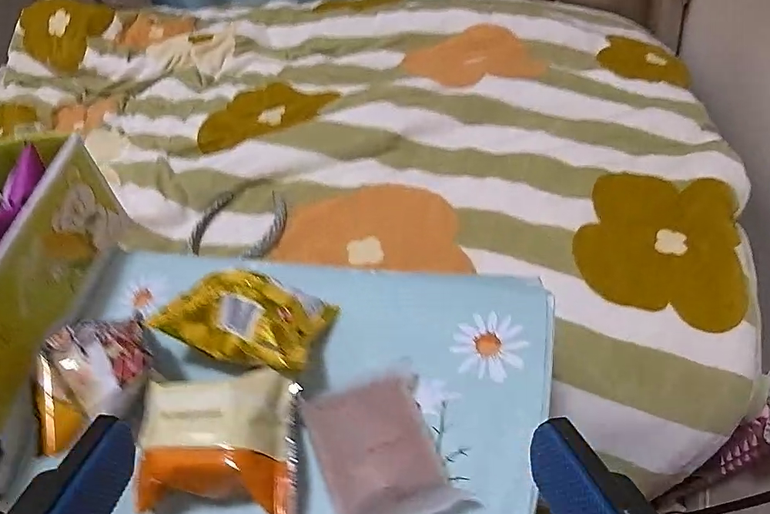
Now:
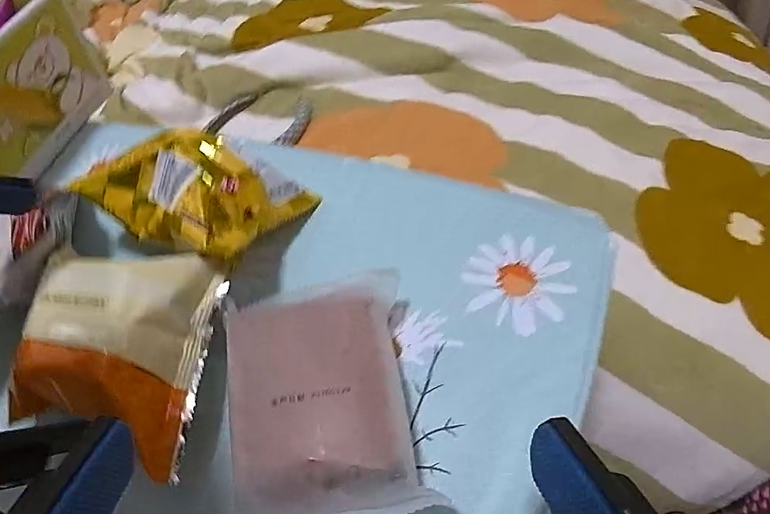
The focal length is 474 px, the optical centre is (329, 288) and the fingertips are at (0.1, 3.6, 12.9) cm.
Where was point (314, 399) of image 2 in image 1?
[375, 450]
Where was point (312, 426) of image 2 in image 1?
[379, 467]
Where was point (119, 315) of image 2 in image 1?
[234, 420]
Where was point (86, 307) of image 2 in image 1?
[205, 418]
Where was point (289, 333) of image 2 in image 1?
[349, 411]
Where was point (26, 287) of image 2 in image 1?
[127, 406]
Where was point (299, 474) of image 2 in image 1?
[378, 498]
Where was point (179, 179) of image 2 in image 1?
[246, 316]
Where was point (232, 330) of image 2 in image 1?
[307, 415]
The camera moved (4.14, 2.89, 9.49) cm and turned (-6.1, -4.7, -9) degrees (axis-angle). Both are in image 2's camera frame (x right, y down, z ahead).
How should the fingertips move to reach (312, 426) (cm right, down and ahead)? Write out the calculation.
In image 1: (379, 467)
Lens distortion: small
Without the rotation = (379, 467) rotated by (6.1, 4.7, 9) degrees = (392, 421)
Shift in x = 392 - 312 = 80 px
Pixels from centre = 392 - 329 = 63 px
Depth = (focal length * move right - pixels from centre * move ahead) / shift = (474 * 4.14 - 63 * 9.49) / 80 = (1962.36 - 597.87) / 80 = 1364.49 / 80 = 17.1 cm
Right of the camera ~ -0.6 cm
Down from the camera ~ 5.1 cm
From the fingertips = (right, down, depth) - fingertips = (-0.6, 5.1, 17.1) - (0.1, 3.6, 12.9) = (-0.7, 1.5, 4.2) cm
Between the fingers? no
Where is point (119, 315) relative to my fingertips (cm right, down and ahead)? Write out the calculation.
In image 1: (234, 420)
Lens distortion: small
Without the rotation = (234, 420) rotated by (6.1, 4.7, 9) degrees = (261, 353)
Shift in x = 261 - 119 = 142 px
Pixels from centre = 261 - 329 = -68 px
Depth = (focal length * move right - pixels from centre * move ahead) / shift = (474 * 4.14 - (-68) * 9.49) / 142 = (1962.36 - (-645.32)) / 142 = 2607.68 / 142 = 18.4 cm
Right of the camera ~ -8.7 cm
Down from the camera ~ 1.1 cm
From the fingertips = (right, down, depth) - fingertips = (-8.7, 1.1, 18.4) - (0.1, 3.6, 12.9) = (-8.8, -2.5, 5.5) cm
Between the fingers? no
